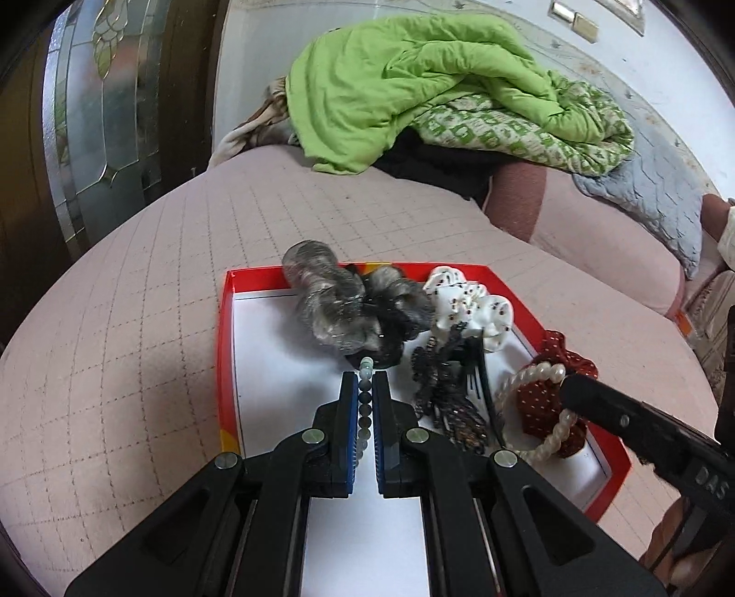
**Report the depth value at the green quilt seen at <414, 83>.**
about 40.0 cm

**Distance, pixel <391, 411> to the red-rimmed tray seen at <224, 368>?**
about 10.5 cm

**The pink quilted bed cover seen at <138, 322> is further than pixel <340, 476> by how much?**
about 10.5 cm

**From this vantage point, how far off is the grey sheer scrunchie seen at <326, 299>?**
about 15.7 cm

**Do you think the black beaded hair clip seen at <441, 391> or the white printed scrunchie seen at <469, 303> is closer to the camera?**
the black beaded hair clip

